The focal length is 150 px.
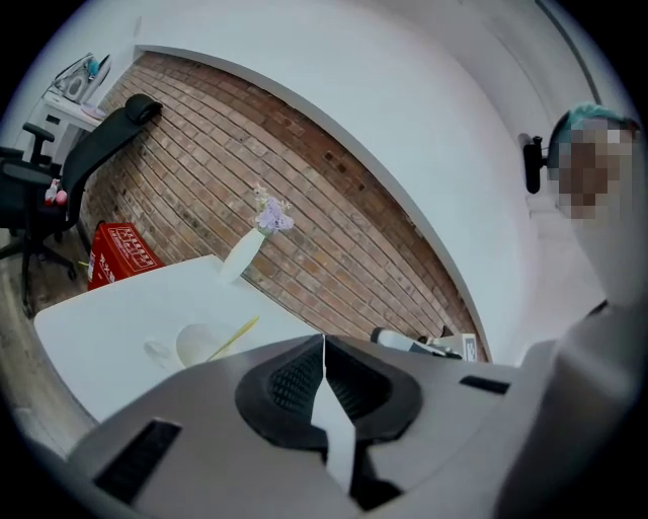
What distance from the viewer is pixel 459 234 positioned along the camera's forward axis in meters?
0.612

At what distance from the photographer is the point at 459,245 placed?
626 mm

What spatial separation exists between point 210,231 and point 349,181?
654mm

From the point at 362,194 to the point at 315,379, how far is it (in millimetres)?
705

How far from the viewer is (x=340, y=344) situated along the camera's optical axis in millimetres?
90

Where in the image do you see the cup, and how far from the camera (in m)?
(203,342), 0.177 m

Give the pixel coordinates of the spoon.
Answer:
(233, 338)

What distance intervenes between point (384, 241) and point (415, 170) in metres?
0.347

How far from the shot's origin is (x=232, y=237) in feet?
1.934

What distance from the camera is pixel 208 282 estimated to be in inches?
16.50

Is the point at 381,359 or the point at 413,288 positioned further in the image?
the point at 413,288

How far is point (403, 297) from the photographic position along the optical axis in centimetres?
78.2

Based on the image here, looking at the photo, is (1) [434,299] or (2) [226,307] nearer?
(2) [226,307]

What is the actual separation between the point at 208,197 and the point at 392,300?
3.371ft

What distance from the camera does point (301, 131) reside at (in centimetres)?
56.7

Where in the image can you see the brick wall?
[333,213]

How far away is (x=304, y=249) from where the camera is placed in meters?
0.651

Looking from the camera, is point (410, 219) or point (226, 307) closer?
point (226, 307)

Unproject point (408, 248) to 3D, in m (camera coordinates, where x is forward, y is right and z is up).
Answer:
(0.741, 0.436, 0.048)

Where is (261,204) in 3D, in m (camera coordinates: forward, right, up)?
(0.441, -0.197, 0.168)
